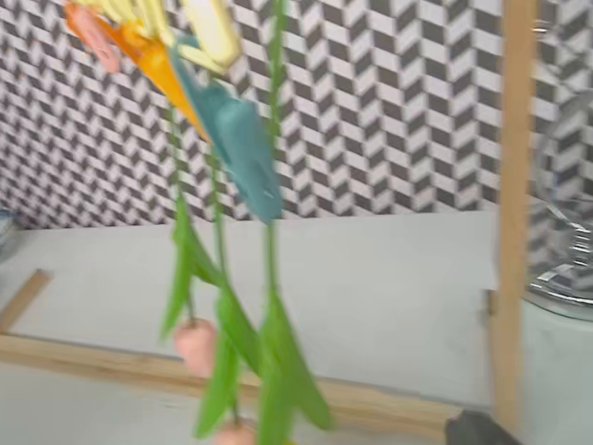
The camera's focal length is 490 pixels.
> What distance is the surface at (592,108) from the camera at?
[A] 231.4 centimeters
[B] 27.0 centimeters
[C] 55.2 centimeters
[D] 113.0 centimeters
C
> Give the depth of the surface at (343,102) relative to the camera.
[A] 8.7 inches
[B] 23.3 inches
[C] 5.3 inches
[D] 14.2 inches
B
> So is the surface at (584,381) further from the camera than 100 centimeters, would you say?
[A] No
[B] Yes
A
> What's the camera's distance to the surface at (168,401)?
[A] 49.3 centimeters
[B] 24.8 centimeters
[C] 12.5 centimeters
A
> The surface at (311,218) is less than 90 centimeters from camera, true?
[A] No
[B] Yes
B
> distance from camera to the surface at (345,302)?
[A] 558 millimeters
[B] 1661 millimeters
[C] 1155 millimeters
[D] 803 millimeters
A
